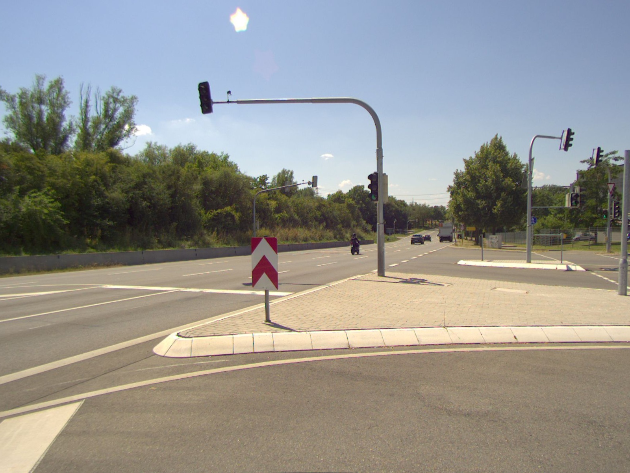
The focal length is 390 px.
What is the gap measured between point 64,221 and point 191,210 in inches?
407

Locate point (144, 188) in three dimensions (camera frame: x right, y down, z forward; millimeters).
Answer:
(-12936, -3503, 29644)

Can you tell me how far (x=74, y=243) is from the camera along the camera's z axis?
75.5 feet

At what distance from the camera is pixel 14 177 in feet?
75.3

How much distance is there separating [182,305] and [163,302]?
0.62m

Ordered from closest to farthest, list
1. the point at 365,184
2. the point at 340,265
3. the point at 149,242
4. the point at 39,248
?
the point at 365,184, the point at 340,265, the point at 39,248, the point at 149,242

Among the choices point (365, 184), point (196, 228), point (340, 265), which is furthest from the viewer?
point (196, 228)

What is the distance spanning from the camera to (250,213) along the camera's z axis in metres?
44.3

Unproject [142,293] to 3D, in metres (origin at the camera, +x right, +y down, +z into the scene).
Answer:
(-4.45, 1.40, 10.06)

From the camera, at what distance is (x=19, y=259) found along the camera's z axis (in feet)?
63.8

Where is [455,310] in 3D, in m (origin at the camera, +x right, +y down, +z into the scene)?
(2.47, 1.25, 6.78)

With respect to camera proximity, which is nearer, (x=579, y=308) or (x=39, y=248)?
(x=579, y=308)

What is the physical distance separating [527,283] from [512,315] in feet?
14.3

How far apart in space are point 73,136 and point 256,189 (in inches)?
725

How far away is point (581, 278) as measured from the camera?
40.8ft

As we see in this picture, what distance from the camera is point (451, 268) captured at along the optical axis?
15514 millimetres

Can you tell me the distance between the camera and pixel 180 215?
106 feet

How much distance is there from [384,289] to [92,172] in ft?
82.5

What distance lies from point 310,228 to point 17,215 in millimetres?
36314

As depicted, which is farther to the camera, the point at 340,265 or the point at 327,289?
the point at 340,265

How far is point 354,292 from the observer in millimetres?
8447

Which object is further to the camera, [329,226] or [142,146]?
[329,226]

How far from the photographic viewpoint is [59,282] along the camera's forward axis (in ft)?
43.2
